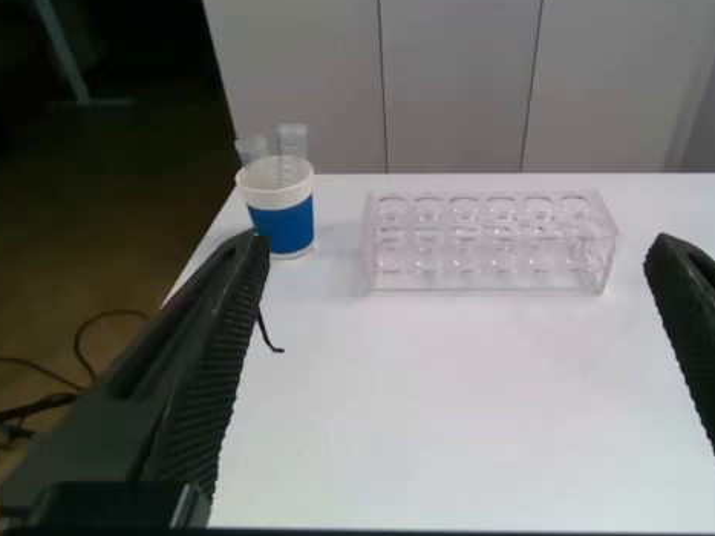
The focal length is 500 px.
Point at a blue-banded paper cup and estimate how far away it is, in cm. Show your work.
Position in the image: (274, 181)
Edge pixels: (274, 156), (274, 258)
Span in pixels = 258 - 156 = 102 px
Real span ≈ 10.6 cm
Distance from the camera = focal length · real span / span in pixels = 500 · 10.6 / 102 = 52.0 cm
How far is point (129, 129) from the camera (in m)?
2.618
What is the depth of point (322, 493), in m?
0.339
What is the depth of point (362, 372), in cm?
41.8
